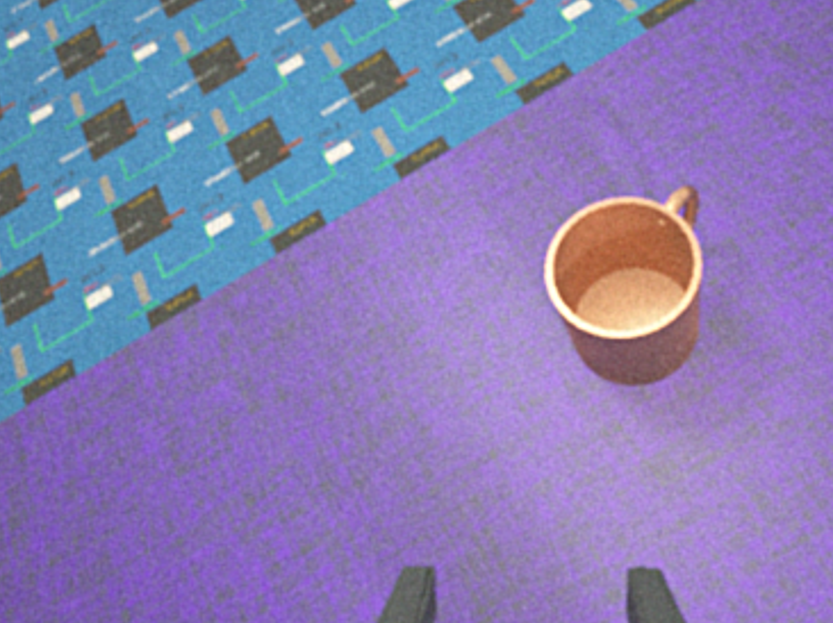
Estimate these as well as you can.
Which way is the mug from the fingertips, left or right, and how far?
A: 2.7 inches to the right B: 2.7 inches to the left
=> A
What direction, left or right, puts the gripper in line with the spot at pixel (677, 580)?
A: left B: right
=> B
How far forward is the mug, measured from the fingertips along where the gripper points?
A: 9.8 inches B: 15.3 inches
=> B
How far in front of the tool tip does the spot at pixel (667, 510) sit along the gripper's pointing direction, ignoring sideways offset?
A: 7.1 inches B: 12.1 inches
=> B
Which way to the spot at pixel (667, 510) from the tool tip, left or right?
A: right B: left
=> A
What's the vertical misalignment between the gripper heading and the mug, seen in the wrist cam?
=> 0.1 inches up
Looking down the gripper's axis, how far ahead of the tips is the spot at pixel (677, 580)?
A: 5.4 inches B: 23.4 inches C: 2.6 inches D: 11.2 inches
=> D
